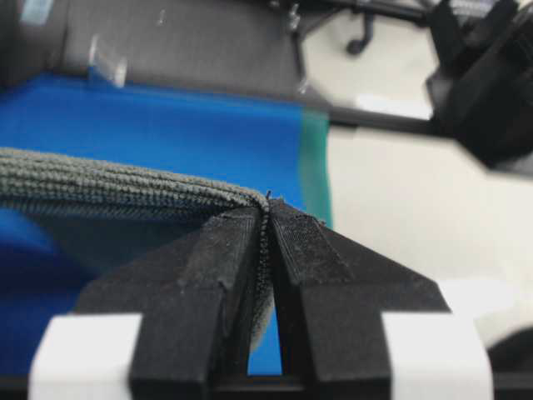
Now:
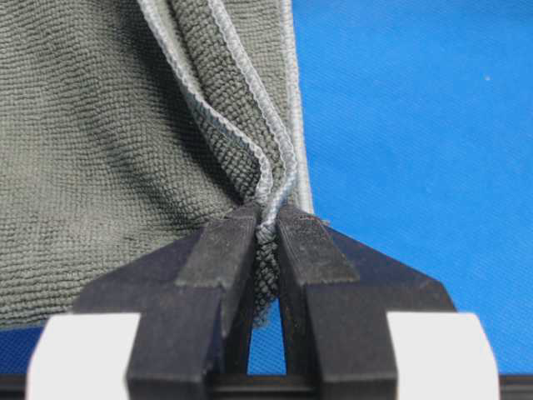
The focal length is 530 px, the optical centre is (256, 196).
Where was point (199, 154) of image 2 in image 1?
out of view
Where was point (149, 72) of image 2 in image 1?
out of view
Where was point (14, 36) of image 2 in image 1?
out of view
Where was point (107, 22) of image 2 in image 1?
out of view
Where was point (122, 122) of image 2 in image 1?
out of view
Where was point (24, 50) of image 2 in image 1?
out of view
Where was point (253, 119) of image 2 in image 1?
out of view
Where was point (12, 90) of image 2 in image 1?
out of view
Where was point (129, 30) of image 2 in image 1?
out of view
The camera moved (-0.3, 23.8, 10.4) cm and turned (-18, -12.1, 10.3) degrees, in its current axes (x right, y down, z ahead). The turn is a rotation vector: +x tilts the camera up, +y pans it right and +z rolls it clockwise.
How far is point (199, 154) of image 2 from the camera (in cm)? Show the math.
Match in image 1: out of view, so can't triangulate
Depth: about 17.6 cm
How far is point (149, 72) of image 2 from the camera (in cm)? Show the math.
Match in image 1: out of view, so can't triangulate
Depth: about 17.9 cm
